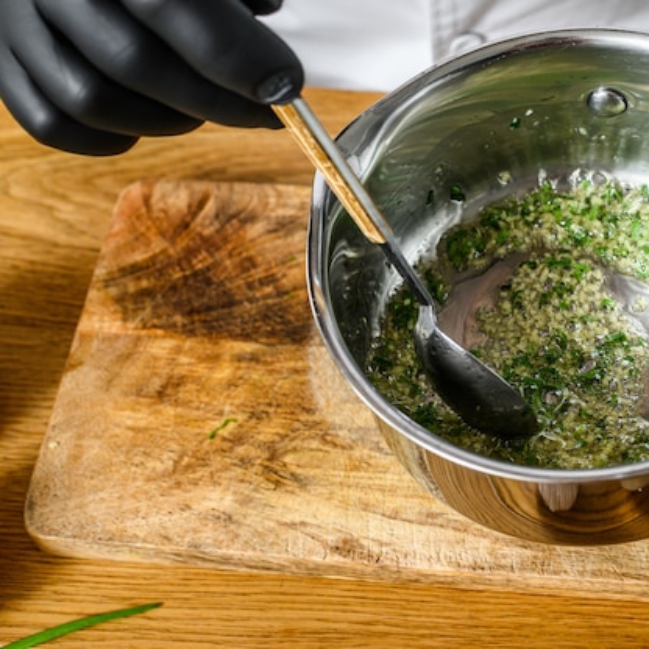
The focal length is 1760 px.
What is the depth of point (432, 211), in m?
0.613
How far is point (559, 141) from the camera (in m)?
0.611
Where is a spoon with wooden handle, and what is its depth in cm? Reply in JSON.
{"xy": [428, 337], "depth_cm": 56.7}
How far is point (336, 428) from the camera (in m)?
0.586
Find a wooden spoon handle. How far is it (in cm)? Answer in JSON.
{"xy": [333, 169], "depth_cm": 51.0}
